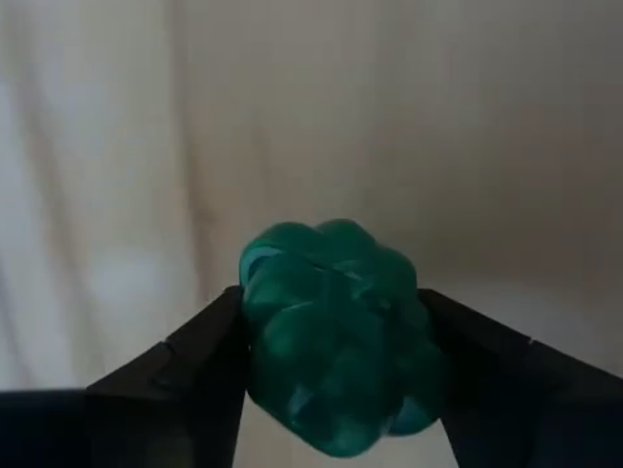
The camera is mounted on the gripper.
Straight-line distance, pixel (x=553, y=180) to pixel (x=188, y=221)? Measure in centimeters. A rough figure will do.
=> roughly 11 centimeters
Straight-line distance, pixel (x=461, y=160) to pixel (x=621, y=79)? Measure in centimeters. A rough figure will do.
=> roughly 4 centimeters
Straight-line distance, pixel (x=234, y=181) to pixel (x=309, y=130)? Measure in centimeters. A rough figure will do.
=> roughly 3 centimeters
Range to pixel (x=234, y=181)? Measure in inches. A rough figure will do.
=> 5 inches, roughly.
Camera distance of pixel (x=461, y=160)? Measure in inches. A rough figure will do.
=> The camera is 4 inches from pixel (x=461, y=160).
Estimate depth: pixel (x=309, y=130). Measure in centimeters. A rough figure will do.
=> I'd say 12 centimeters.
